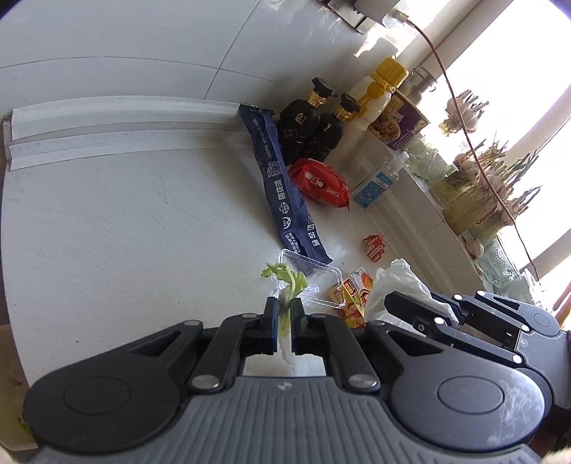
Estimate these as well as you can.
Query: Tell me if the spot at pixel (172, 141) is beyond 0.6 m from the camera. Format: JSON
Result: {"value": false}
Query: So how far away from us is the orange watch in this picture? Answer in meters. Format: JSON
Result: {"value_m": null}
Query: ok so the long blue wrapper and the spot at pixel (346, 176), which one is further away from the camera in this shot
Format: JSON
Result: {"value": "spot at pixel (346, 176)"}
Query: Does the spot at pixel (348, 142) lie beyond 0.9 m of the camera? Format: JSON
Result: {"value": false}
